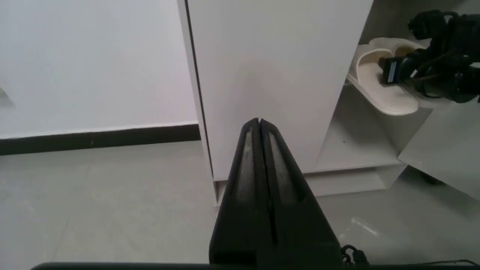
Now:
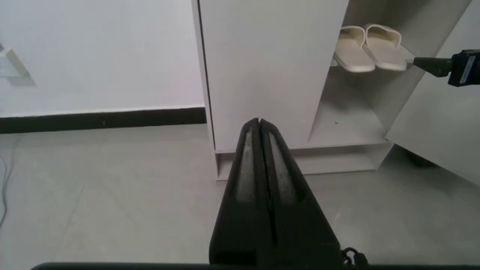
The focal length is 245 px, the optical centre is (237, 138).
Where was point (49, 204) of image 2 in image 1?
[31, 237]
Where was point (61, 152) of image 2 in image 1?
[45, 176]
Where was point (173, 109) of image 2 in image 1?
[166, 127]
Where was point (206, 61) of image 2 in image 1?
[197, 88]
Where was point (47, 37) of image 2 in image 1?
[23, 54]
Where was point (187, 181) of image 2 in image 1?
[182, 207]
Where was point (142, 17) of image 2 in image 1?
[127, 31]
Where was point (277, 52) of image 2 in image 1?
[280, 77]
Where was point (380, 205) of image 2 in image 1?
[394, 231]
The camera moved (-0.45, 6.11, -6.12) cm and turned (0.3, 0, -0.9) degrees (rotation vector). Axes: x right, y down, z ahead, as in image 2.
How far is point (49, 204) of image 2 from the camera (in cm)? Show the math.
Same point in image 1: (31, 237)
Lens distortion: small
Corrected for the turn = (31, 237) rotated by (-0.3, 0, 0.9) degrees = (29, 235)
Disparity in y = 235 - 204 = 31 px
Pixels from centre = 235 - 138 = 97 px
Depth = (focal length * move down - pixels from centre * move ahead) / disparity = (245 * 6.11 - 97 * (-6.12)) / 31 = (1496.95 - (-593.64)) / 31 = 2090.59 / 31 = 67.4 cm
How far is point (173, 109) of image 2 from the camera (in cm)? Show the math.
Same point in image 1: (166, 127)
Lens distortion: small
Corrected for the turn = (166, 127) rotated by (-0.3, 0, 0.9) degrees = (166, 127)
Disparity in y = 127 - 109 = 18 px
Pixels from centre = 127 - 138 = -11 px
Depth = (focal length * move down - pixels from centre * move ahead) / disparity = (245 * 6.11 - (-11) * (-6.12)) / 18 = (1496.95 - 67.32) / 18 = 1429.63 / 18 = 79.4 cm
